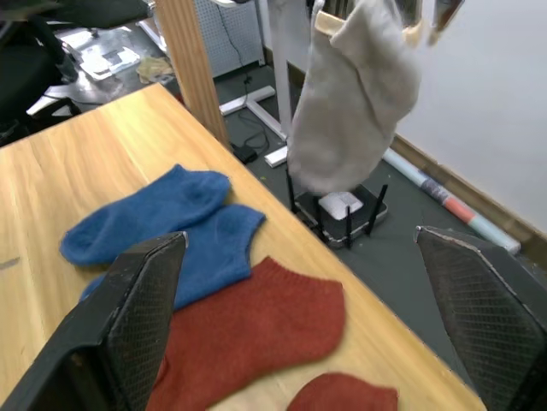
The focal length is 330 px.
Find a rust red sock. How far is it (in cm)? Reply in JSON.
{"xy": [278, 320], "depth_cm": 25.3}
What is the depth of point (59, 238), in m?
0.347
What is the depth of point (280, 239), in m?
0.313
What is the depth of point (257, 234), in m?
0.319
